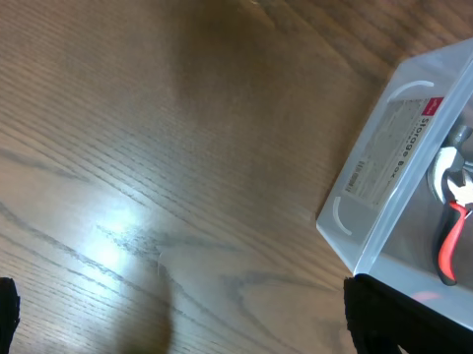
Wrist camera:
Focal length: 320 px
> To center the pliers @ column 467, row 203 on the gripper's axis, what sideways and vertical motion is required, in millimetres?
Right by 241 millimetres / down by 70 millimetres
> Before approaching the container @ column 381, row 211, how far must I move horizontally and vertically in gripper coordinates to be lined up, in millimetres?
Right by 115 millimetres / down by 31 millimetres
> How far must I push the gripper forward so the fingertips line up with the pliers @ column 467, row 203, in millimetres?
Approximately 169 millimetres
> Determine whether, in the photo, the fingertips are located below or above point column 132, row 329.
Above
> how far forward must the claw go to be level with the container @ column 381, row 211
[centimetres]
Approximately 9.3 centimetres
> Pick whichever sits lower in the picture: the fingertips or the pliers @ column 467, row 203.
The fingertips
